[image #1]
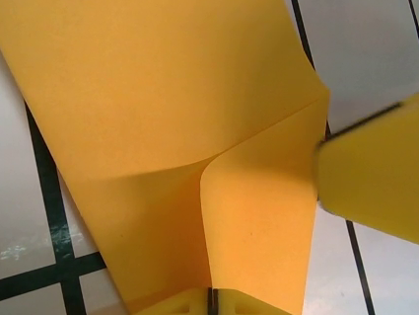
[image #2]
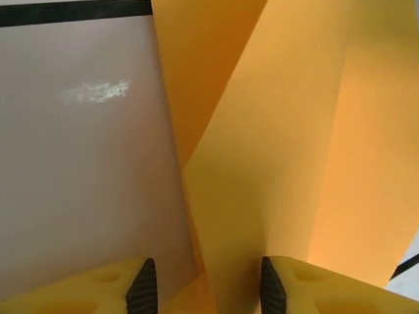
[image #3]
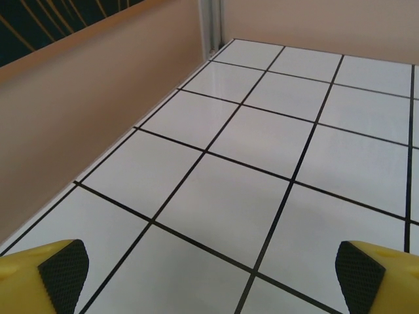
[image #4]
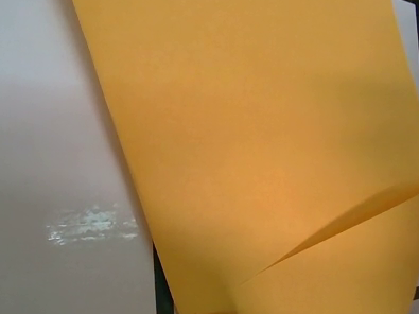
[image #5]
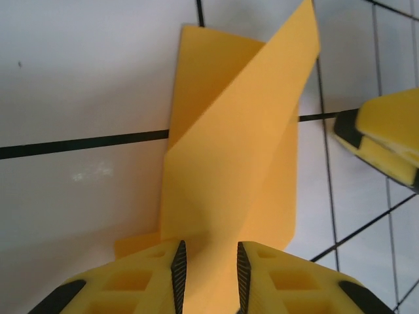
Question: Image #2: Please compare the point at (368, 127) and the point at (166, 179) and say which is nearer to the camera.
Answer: Of the point at (368, 127) and the point at (166, 179), the one in front from the camera's view is the point at (166, 179).

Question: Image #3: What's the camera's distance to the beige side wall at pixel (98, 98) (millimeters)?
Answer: The z-distance from the camera to the beige side wall at pixel (98, 98) is 323 mm.

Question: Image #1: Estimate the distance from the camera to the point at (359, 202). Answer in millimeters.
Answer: From the lens, the point at (359, 202) is about 82 mm away.

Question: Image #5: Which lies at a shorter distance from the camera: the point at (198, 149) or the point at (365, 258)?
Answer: For the point at (198, 149) versus the point at (365, 258), closer to the camera is the point at (198, 149).

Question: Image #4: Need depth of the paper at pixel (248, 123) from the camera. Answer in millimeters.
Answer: Measured from the camera, the paper at pixel (248, 123) is 103 mm away.

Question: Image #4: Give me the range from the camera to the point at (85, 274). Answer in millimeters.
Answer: The point at (85, 274) lies at roughly 81 mm from the camera.

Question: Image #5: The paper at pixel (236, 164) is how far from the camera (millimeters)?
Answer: In camera coordinates, the paper at pixel (236, 164) has a depth of 114 mm.

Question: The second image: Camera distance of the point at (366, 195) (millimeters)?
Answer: Measured from the camera, the point at (366, 195) is 127 mm away.

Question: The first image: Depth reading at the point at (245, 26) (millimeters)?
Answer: The point at (245, 26) appears at a camera distance of 127 mm.

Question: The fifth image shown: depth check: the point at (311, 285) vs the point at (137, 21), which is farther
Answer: Of the pair the point at (311, 285) and the point at (137, 21), the one farther out is the point at (137, 21).

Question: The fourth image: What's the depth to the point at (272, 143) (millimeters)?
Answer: From the lens, the point at (272, 143) is about 106 mm away.

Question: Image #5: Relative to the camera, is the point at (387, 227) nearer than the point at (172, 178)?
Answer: No.

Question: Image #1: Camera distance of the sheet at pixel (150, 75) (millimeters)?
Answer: The camera is separated from the sheet at pixel (150, 75) by 102 mm.

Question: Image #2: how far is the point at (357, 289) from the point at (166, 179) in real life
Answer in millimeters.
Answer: The direct distance between the point at (166, 179) and the point at (357, 289) works out to 47 mm.

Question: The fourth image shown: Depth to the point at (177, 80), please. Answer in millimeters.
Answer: Seen from the camera, the point at (177, 80) lies at a depth of 95 mm.

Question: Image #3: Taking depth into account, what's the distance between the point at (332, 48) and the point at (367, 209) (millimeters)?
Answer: As the crow flies, the point at (332, 48) to the point at (367, 209) is 332 mm.

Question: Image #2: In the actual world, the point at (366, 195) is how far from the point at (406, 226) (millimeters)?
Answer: In the real scene, the point at (366, 195) and the point at (406, 226) are separated by 29 mm, point to point.

